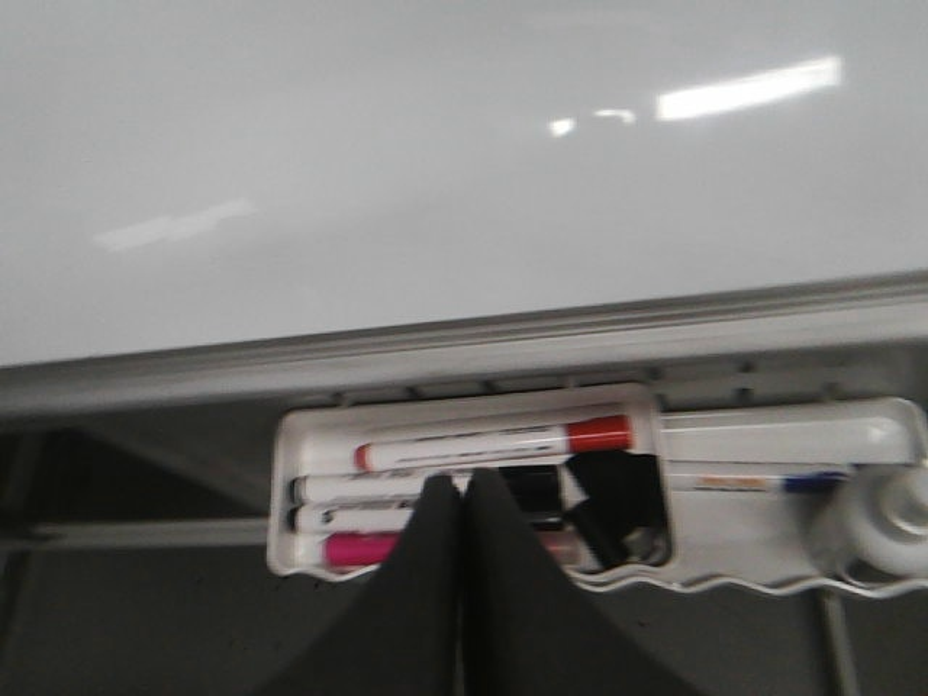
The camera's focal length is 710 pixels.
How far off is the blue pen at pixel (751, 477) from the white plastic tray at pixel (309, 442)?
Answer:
230 mm
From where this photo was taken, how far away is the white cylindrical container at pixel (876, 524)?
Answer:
256 mm
